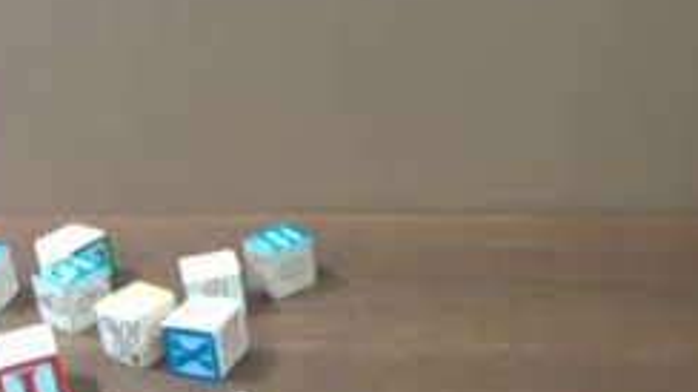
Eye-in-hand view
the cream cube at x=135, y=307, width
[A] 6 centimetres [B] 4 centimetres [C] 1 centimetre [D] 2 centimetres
[B]
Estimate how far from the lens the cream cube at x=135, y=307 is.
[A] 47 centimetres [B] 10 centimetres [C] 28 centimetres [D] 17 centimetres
[A]
